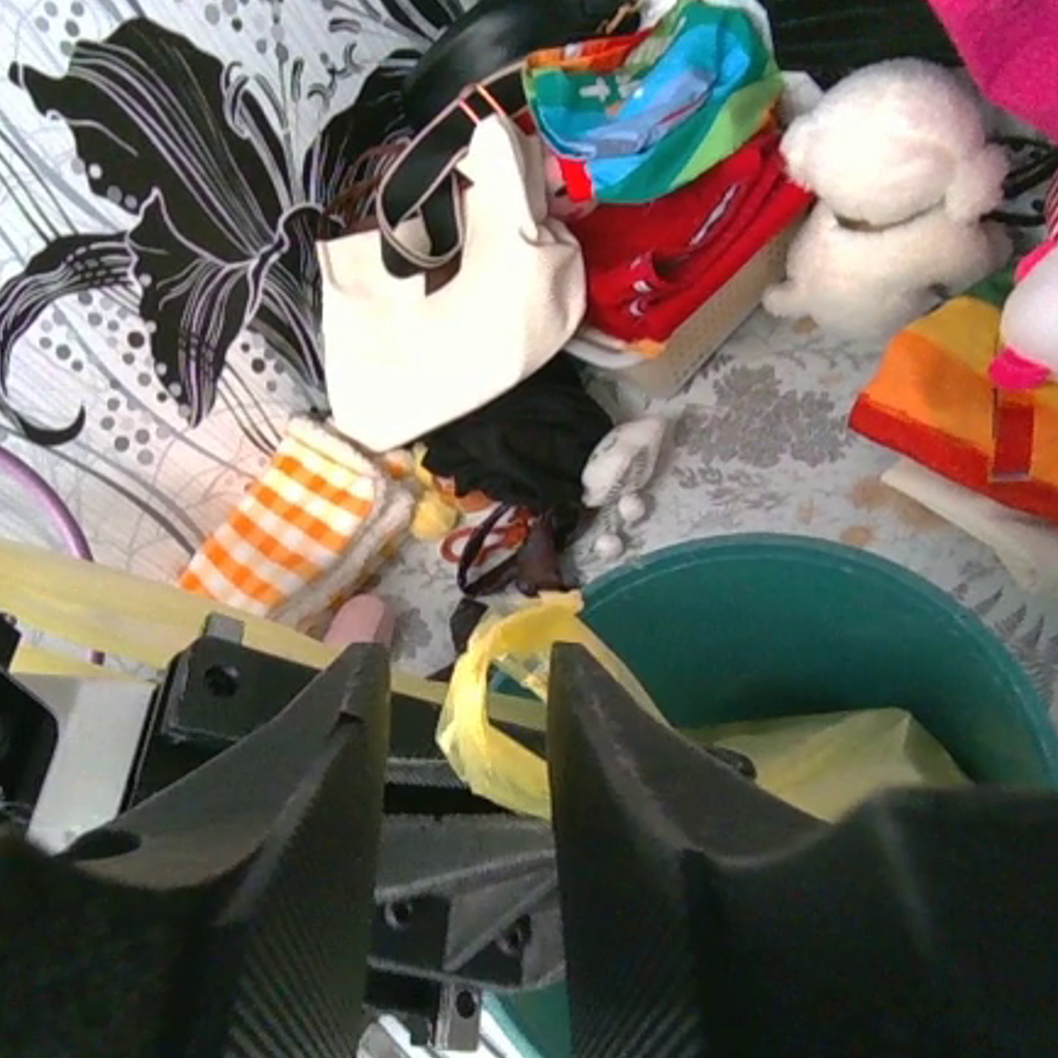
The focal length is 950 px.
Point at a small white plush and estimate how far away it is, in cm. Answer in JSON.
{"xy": [895, 157], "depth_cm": 63.4}
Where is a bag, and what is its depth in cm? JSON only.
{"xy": [419, 353], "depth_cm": 86.7}
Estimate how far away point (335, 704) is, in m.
0.111
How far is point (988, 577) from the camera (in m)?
0.640
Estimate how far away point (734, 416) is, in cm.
81.0
